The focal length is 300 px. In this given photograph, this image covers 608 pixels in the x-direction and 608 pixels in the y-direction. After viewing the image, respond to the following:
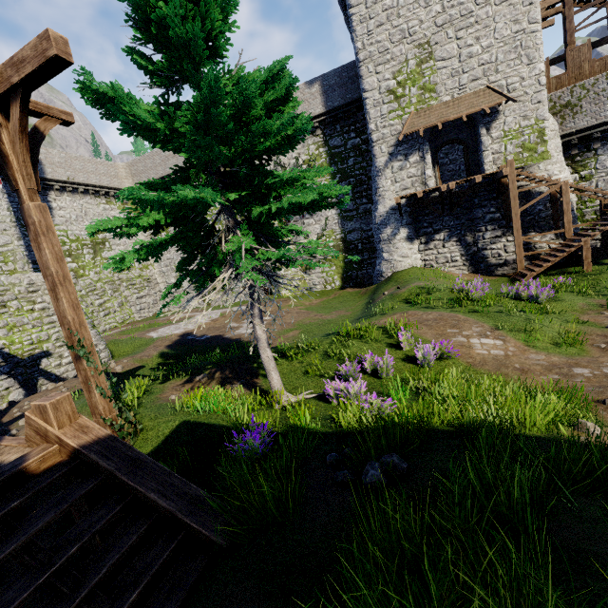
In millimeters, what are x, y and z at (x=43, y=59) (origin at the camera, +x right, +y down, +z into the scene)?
(-3619, -3395, 4219)

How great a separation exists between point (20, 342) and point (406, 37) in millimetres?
27087

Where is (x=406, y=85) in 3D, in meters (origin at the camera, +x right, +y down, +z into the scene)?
(6.43, -13.79, 19.14)

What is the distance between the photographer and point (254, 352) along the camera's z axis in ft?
39.0

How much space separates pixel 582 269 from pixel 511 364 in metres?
12.0

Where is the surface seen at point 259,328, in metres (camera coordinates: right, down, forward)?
(-1.03, 0.57, 7.12)

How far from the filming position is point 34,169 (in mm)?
5262

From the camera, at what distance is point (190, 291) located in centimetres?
3234

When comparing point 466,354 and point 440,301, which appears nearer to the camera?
point 466,354

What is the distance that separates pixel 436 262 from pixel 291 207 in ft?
56.6

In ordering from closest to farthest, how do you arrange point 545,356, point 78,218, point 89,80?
point 89,80, point 545,356, point 78,218

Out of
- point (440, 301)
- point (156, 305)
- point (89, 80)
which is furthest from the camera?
point (156, 305)

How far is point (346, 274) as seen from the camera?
26203mm

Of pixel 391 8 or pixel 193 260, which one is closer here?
pixel 193 260

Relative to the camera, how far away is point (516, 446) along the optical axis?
3590 mm

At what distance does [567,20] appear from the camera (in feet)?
60.0

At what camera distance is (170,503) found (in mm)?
3408

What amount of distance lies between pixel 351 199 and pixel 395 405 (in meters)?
21.9

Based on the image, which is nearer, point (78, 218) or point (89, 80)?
point (89, 80)

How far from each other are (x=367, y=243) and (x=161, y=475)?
77.2 ft

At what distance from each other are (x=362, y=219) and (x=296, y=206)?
63.4 feet

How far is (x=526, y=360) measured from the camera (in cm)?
786

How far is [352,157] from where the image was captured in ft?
78.5
